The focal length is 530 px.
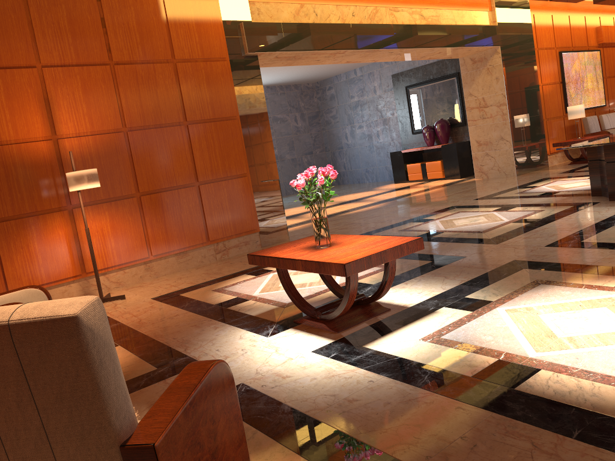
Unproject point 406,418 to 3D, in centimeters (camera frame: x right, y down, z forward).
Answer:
(44, 93, 237)

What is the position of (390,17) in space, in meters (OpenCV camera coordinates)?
(1.44, -3.33, 9.26)

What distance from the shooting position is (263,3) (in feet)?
25.3

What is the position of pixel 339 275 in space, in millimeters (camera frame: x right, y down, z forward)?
(198, 406, 3272)

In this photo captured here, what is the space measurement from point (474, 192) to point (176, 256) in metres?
5.70

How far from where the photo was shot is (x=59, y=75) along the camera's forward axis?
19.7ft

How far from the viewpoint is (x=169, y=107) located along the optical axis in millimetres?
6783

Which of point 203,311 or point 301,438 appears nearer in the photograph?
point 301,438

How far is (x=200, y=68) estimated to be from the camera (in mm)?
7047

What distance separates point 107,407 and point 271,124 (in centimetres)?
1561

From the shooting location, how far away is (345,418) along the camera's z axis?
2.46 meters

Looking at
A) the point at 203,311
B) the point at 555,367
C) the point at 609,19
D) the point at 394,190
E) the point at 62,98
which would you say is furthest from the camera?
the point at 609,19

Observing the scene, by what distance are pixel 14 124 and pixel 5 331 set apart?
5158 millimetres

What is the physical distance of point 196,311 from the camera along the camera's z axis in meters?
4.76

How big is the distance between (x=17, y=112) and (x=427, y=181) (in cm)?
997

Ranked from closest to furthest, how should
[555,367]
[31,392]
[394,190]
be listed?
[31,392]
[555,367]
[394,190]

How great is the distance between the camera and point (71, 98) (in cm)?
608

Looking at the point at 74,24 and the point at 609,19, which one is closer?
the point at 74,24

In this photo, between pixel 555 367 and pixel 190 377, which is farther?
pixel 555 367

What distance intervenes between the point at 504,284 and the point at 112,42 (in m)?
5.16

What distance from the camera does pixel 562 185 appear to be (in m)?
8.77

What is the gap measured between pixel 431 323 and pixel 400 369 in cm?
70

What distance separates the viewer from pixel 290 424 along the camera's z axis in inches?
97.9
